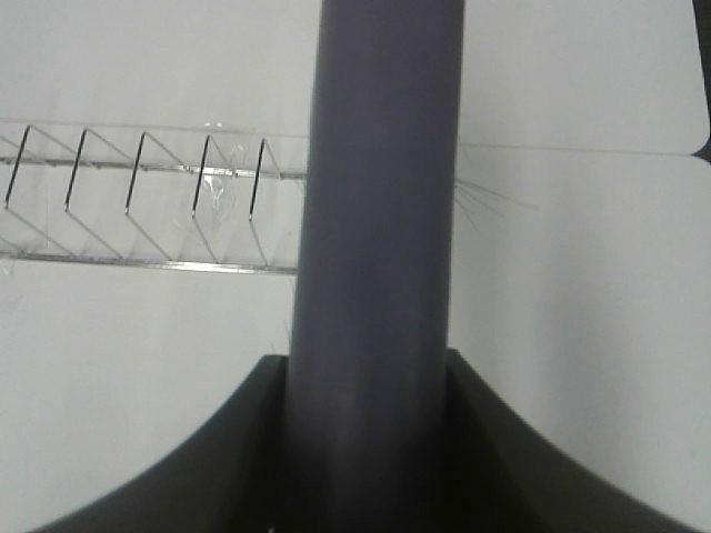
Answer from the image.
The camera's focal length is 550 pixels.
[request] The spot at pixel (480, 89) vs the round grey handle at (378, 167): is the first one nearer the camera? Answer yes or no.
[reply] No
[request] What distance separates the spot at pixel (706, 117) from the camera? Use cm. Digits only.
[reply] 47.9
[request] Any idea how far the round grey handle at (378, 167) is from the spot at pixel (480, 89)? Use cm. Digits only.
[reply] 42.1
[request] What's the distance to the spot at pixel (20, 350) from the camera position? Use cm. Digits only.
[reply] 40.9
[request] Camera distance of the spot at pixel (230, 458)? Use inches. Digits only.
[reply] 3.0
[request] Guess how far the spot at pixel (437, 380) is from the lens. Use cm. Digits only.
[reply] 9.9
